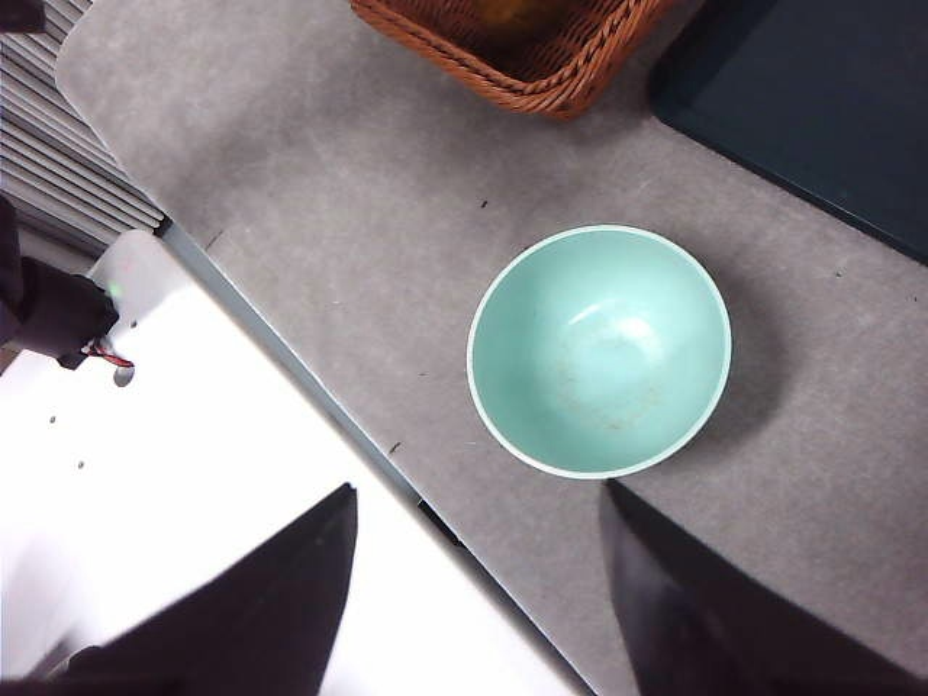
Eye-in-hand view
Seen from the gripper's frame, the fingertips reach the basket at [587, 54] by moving 2.2 inches right, 3.5 inches up and 10.1 inches forward.
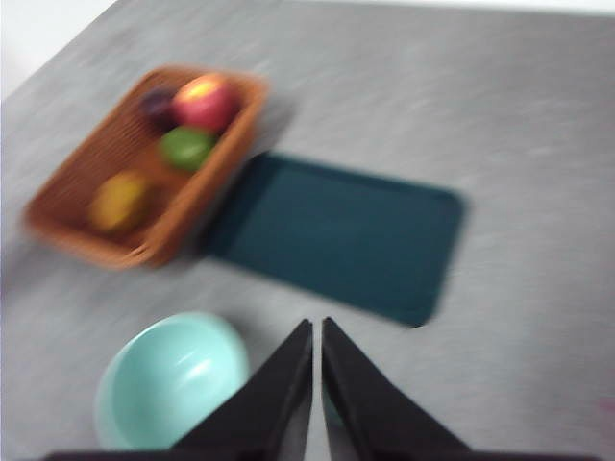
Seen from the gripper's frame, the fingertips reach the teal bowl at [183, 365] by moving 4.8 inches left, 7.6 inches down and 8.9 inches forward.
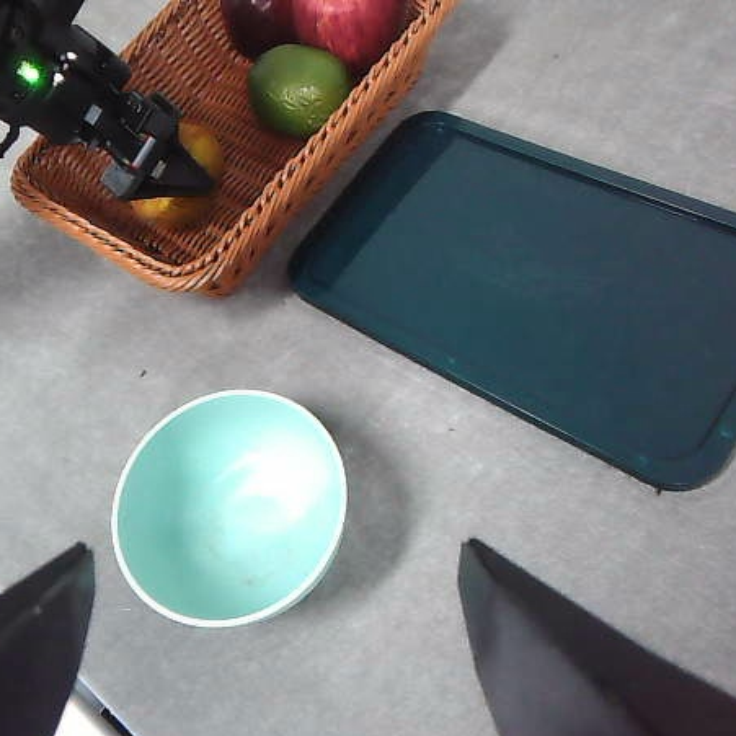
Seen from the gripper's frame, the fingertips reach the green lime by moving 0.6 inches right, 3.3 inches up and 15.8 inches forward.
